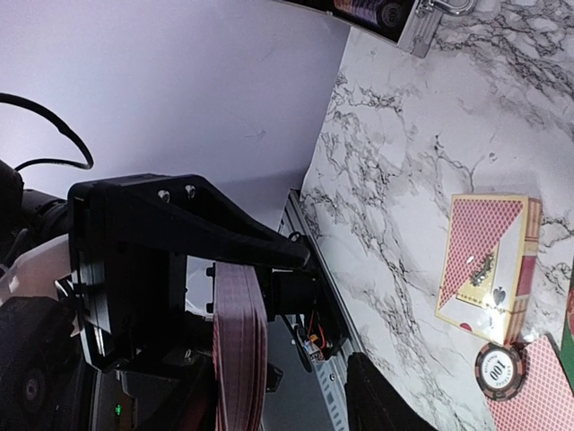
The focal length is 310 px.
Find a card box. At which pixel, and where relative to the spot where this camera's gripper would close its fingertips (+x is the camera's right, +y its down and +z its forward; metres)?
(488, 260), offset (0.129, -0.022, 0.068)

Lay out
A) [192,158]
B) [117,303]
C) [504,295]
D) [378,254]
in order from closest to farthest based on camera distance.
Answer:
[117,303] < [504,295] < [378,254] < [192,158]

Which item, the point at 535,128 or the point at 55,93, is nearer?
the point at 535,128

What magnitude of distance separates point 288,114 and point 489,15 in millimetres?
374

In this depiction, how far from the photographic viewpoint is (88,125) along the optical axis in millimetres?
449

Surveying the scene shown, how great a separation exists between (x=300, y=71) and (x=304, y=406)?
54.6cm

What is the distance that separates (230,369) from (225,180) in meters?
0.519

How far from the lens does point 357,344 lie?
32.7cm

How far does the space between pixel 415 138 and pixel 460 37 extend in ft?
0.347

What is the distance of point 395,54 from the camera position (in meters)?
0.297

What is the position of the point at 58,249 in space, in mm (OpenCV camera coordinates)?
(-98, 16, 113)

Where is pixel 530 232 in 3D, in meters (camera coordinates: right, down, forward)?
(0.147, 0.011, 0.140)

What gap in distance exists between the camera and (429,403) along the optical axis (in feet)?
0.678

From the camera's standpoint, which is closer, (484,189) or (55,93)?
(484,189)

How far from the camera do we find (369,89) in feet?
1.139

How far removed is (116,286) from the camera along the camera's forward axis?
12.0 centimetres

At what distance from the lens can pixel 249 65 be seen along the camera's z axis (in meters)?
0.449

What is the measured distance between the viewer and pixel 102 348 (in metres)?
0.132
